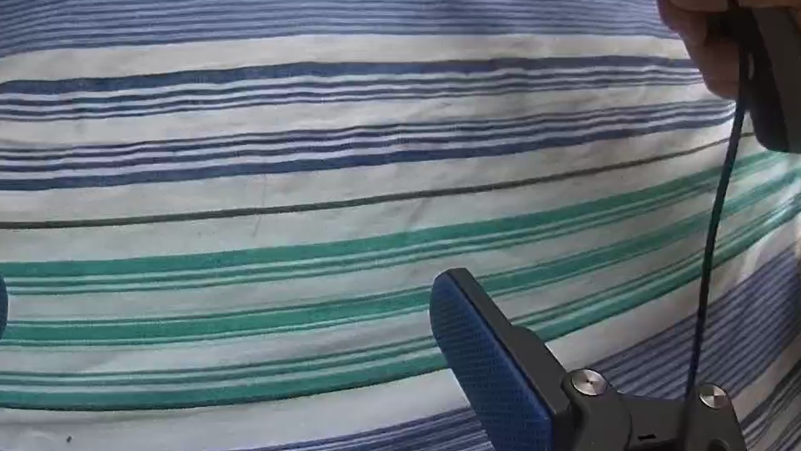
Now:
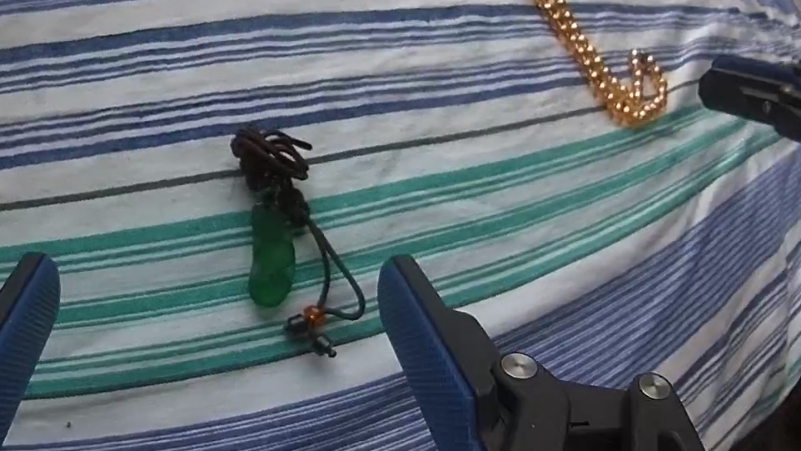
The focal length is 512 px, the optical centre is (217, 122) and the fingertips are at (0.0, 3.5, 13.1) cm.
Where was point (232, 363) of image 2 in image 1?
[239, 396]
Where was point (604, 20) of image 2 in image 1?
[649, 73]
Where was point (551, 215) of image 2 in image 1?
[585, 270]
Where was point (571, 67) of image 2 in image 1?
[612, 120]
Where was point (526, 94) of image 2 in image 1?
[564, 147]
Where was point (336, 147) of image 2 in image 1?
[365, 192]
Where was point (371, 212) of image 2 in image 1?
[396, 257]
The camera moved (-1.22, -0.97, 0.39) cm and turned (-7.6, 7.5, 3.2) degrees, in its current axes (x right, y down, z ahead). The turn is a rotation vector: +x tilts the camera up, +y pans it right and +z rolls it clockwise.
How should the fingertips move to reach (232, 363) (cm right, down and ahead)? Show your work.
Match in image 1: (239, 396)
Lens distortion: too large to triangulate
Estimated depth ≈ 14.1 cm
Right of the camera ≈ 0.5 cm
Down from the camera ≈ 7.2 cm
From the fingertips = (right, down, depth) − fingertips = (0.5, 7.2, 14.1) − (0.0, 3.5, 13.1) = (0.5, 3.7, 1.0) cm
Between the fingers? no
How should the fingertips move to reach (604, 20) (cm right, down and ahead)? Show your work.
Match in image 1: (649, 73)
Lens distortion: too large to triangulate
Estimated depth ≈ 22.0 cm
Right of the camera ≈ 21.4 cm
Down from the camera ≈ -5.7 cm
From the fingertips = (right, down, depth) − fingertips = (21.4, -5.7, 22.0) − (0.0, 3.5, 13.1) = (21.4, -9.2, 8.9) cm
Between the fingers? no
